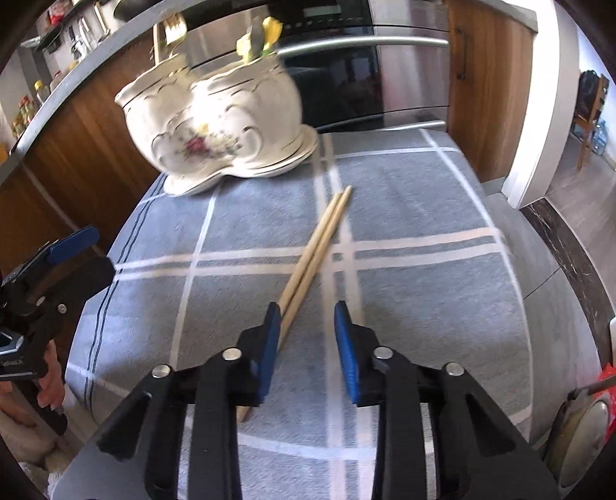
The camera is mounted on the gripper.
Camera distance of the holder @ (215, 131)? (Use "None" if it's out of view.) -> 17.0 cm.
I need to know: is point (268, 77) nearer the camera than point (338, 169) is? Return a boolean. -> True
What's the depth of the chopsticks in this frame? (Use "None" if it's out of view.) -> 16.2 cm.
